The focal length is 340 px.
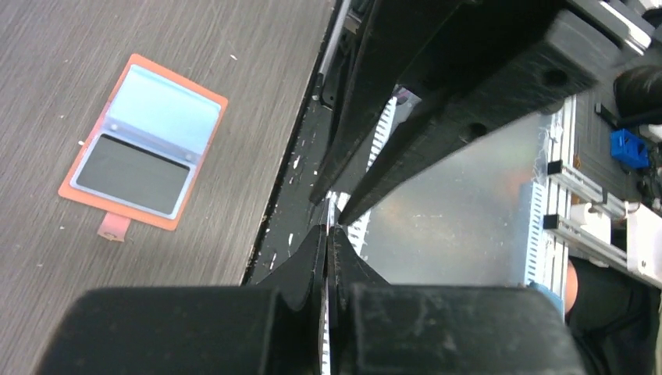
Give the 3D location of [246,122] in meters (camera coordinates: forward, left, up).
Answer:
(0.398, 0.100, 0.078)

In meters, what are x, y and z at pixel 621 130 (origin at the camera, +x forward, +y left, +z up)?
(2.827, -2.465, 0.494)

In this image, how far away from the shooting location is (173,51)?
371 mm

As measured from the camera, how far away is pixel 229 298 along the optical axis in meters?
0.033

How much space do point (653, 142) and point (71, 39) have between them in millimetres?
4246

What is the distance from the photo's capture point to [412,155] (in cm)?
13.5

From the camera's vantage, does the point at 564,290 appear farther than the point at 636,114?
No

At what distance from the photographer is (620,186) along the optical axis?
2729mm

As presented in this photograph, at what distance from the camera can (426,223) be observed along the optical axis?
1.655 ft

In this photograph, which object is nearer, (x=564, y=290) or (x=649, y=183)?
(x=564, y=290)

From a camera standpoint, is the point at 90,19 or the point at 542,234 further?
the point at 542,234

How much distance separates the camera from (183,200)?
348 millimetres

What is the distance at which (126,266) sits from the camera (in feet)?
1.047

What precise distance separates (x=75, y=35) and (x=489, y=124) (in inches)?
15.54

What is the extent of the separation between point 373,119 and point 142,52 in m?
0.334

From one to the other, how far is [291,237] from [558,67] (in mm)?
342

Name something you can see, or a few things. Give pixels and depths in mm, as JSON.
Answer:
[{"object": "card holder", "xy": [144, 152], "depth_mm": 336}]

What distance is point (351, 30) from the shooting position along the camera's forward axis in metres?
0.485
